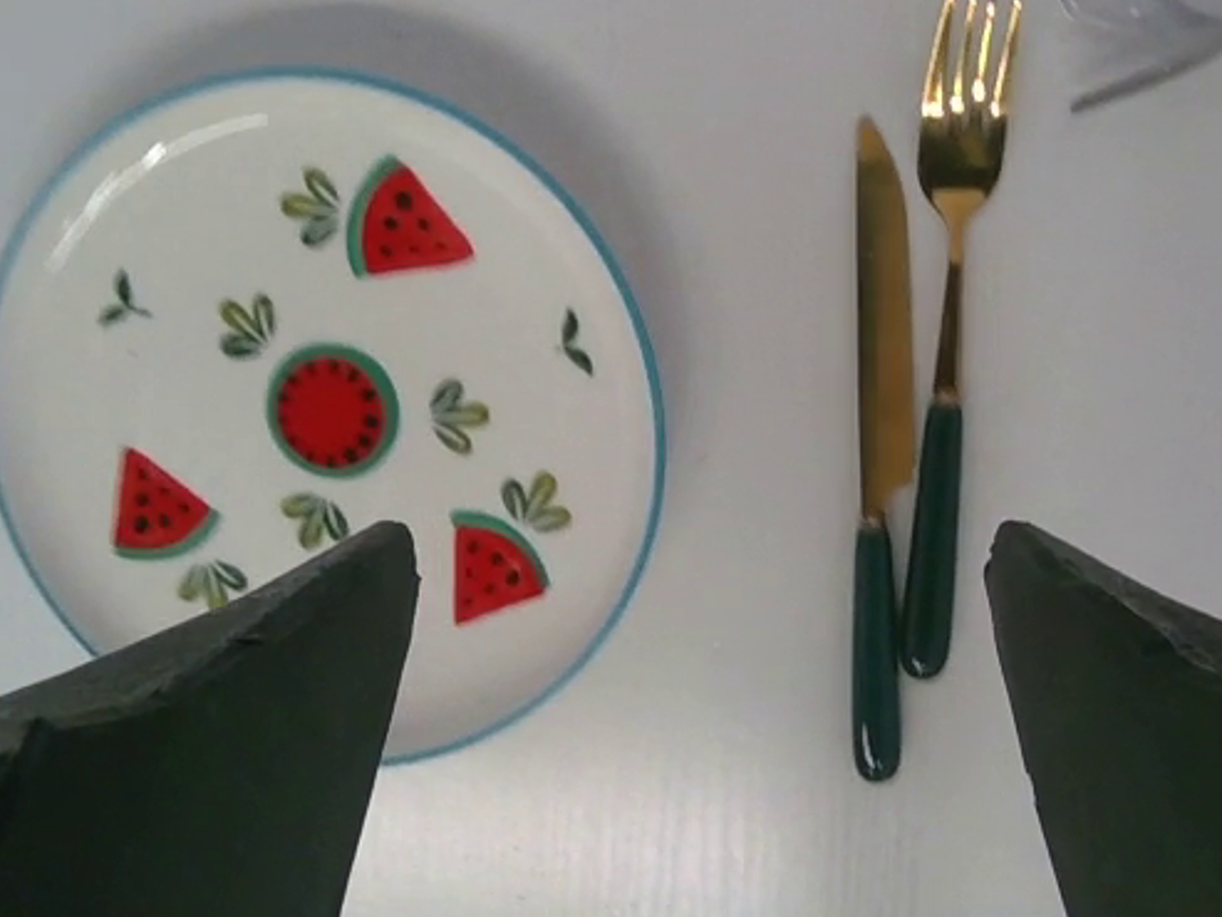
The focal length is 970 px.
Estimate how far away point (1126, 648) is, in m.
0.10
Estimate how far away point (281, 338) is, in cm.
28.9
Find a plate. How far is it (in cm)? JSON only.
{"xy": [298, 311], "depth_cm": 28.8}
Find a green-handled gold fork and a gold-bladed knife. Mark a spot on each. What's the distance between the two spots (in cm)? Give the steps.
Green-handled gold fork: at (970, 92), depth ≈ 26.8 cm
Gold-bladed knife: at (883, 216), depth ≈ 27.5 cm
Gap across the image ≈ 4.0 cm
Depth gap = 27.5 - 26.8 = 0.7 cm
Distance = sqrt(gap across the image^2 + depth gap^2) = sqrt(4.0^2 + 0.7^2) = 4.1 cm
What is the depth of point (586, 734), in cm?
31.2
